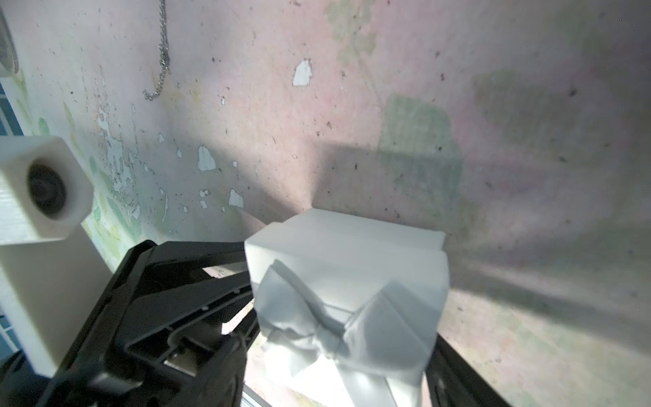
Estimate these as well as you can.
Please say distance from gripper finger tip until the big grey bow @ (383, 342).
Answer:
1.1 in
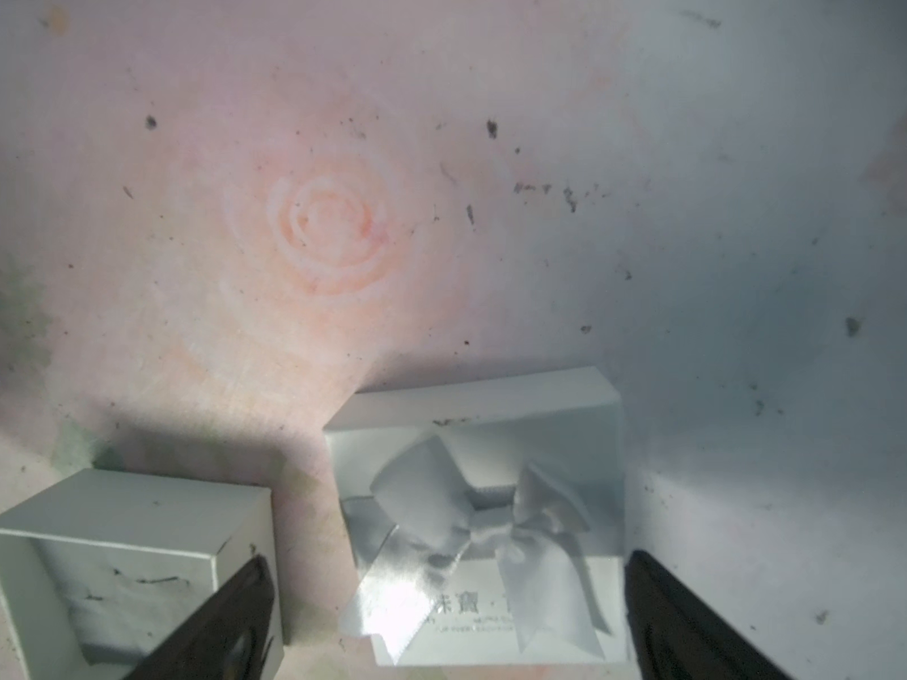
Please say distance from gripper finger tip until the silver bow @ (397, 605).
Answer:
0.6 in
